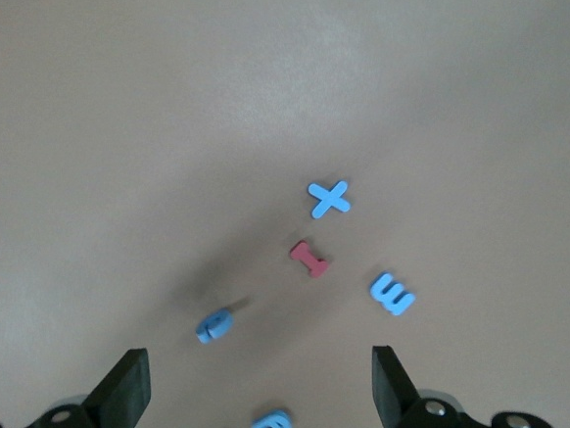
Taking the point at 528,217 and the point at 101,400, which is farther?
the point at 528,217

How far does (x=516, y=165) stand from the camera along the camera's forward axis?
31.5 cm

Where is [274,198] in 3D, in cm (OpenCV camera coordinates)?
(-0.8, -1.3, 31.3)

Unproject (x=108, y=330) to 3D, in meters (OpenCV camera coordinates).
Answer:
(-0.154, 0.102, 0.328)

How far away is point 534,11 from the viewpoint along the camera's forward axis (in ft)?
0.961

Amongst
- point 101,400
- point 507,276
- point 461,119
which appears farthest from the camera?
point 507,276

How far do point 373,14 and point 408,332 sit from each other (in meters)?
0.269

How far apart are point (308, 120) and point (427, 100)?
0.320 ft

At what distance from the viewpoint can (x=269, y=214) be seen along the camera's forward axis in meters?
0.315

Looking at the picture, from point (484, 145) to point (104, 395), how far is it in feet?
1.035

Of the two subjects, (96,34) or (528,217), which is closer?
(96,34)

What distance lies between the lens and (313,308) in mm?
332

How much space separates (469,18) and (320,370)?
1.048 ft

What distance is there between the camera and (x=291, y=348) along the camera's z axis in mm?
338

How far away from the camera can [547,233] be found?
327 millimetres

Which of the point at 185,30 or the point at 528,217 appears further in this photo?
the point at 528,217

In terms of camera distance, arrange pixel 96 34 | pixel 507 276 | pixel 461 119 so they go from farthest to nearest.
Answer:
pixel 507 276 → pixel 461 119 → pixel 96 34

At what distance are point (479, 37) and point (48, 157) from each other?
13.92 inches

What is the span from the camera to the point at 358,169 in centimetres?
31.1

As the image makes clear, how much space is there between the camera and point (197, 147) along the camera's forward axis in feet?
0.994

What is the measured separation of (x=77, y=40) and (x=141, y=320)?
0.230 m

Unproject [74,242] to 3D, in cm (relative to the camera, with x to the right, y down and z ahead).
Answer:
(-17.4, 2.4, 31.3)

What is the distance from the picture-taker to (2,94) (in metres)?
0.290
